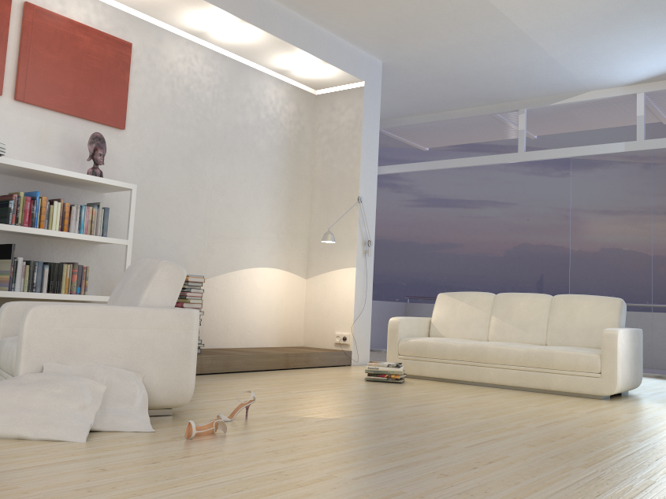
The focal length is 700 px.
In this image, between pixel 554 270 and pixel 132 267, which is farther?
pixel 554 270

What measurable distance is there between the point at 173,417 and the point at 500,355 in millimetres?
3266

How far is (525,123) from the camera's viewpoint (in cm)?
952

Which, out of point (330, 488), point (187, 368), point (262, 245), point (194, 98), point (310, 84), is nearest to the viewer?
point (330, 488)

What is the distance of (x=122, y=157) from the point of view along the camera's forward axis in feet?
20.4

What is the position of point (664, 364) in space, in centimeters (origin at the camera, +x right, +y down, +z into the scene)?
(389, 135, 819)

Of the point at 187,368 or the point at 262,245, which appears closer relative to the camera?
the point at 187,368

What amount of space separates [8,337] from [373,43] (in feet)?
17.2

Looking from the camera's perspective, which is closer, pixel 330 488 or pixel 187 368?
pixel 330 488

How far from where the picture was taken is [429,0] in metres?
6.59

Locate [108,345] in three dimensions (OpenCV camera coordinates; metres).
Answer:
(-1.13, 0.48, 3.53)

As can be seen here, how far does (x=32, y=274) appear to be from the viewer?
5123 millimetres

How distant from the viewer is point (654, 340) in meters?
8.28

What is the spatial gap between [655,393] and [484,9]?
3920 millimetres

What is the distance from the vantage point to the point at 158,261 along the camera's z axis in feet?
12.8

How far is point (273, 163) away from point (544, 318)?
3344 mm

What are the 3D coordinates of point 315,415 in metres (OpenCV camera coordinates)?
(-0.10, 0.96, 4.07)

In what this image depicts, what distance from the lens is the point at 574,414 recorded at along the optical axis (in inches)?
182

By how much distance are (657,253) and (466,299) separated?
2.90 m

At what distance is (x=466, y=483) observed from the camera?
2.59 m

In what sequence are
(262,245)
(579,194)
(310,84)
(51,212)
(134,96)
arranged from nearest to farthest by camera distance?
(51,212)
(134,96)
(262,245)
(310,84)
(579,194)

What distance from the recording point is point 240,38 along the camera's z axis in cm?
690

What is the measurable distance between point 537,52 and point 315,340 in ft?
13.5
